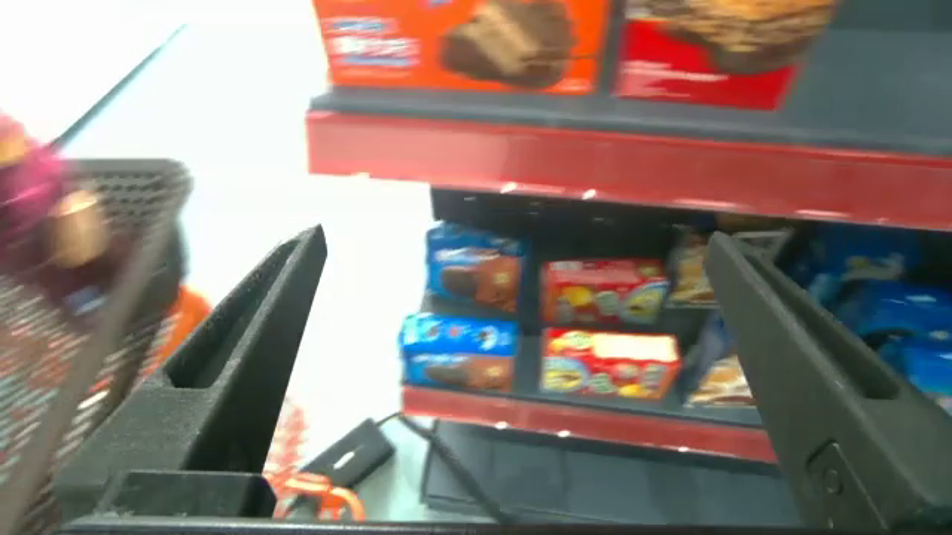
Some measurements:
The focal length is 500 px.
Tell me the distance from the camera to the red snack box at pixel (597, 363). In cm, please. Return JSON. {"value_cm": 55.3}
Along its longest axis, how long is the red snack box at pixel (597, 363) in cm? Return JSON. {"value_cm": 14.7}
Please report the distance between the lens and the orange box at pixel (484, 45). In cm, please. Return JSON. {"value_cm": 27.4}
